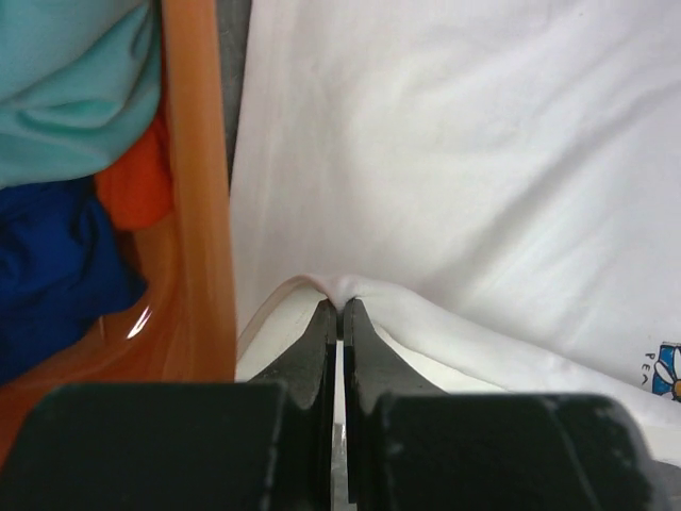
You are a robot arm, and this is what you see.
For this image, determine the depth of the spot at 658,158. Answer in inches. About 13.1 inches
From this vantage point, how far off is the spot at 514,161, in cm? About 29.1 centimetres
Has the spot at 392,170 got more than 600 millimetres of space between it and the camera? No
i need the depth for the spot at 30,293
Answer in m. About 0.164 metres
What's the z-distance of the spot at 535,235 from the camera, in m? About 0.301 metres
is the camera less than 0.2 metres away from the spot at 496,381 No
